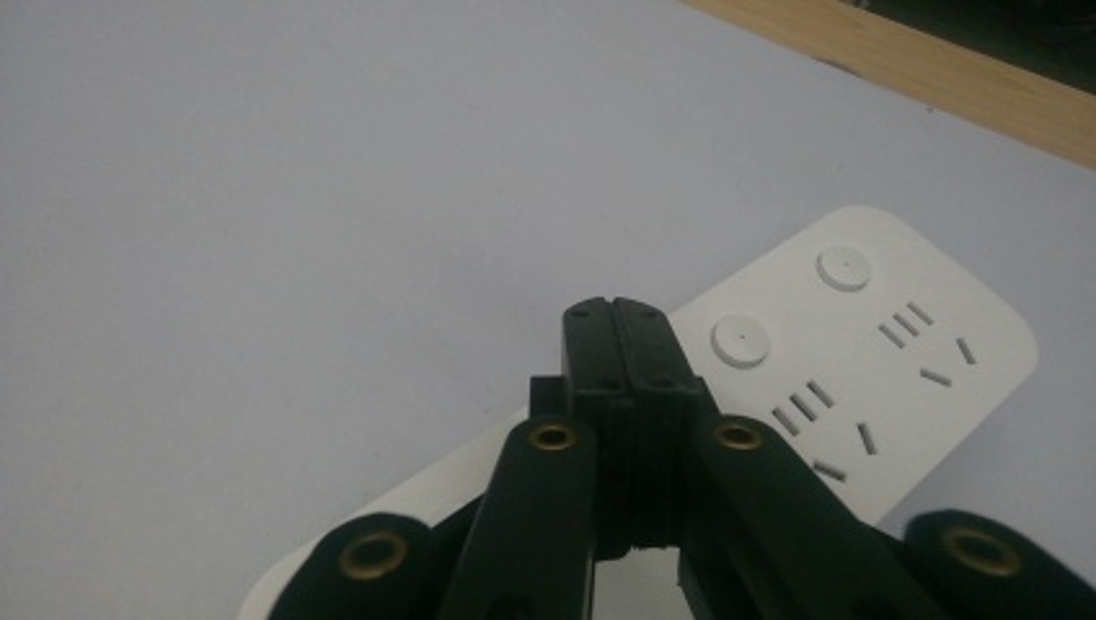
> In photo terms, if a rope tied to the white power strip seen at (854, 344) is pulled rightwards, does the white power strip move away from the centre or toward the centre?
away from the centre
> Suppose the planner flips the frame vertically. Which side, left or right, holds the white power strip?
right
